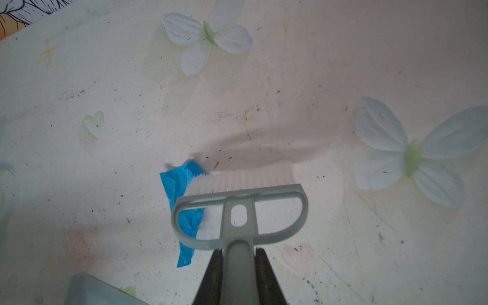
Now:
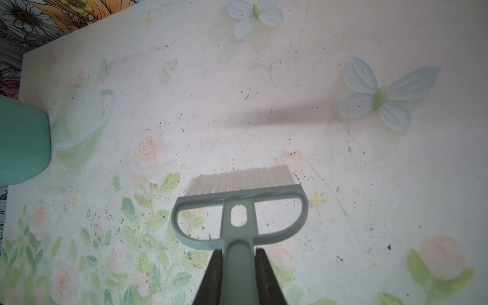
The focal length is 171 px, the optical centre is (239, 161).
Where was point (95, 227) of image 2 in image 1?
out of view
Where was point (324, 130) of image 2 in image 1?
[339, 210]
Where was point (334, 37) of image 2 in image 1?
[331, 69]
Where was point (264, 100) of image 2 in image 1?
[242, 168]
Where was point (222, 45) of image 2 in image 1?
[167, 86]
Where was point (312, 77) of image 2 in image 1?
[309, 129]
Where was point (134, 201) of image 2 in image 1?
out of view
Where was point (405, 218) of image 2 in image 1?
out of view
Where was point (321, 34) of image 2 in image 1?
[312, 64]
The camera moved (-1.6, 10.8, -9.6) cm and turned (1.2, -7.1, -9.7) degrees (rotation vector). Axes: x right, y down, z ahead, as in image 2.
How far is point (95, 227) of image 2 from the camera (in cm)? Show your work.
Same point in image 1: out of view, so can't triangulate
Depth ≈ 38.0 cm
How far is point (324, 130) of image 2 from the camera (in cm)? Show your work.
Same point in image 1: (339, 210)
Lens distortion: small
Without the rotation = (339, 210) rotated by (-1.2, 7.1, 9.7) degrees = (359, 238)
Parallax in y = 238 − 130 = 108 px
Pixels from centre = 238 − 161 = 77 px
Depth = (focal length × move down − pixels from centre × move ahead) / parallax = (171 × 10.8 − 77 × (-9.6)) / 108 = (1846.8 − (-739.2)) / 108 = 2586 / 108 = 23.9 cm
